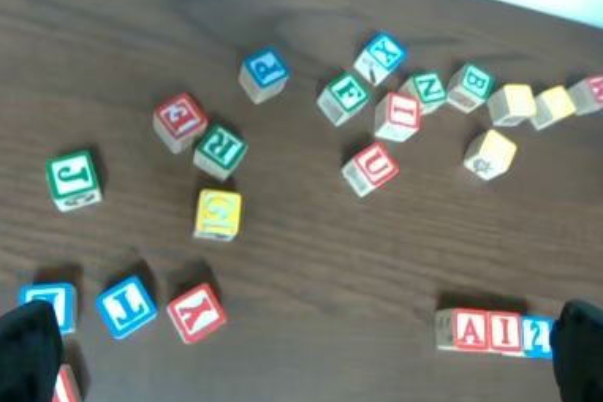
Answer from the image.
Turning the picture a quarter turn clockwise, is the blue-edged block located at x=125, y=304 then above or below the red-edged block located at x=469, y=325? Above.
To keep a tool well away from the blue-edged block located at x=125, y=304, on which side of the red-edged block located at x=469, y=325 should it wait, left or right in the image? Right.
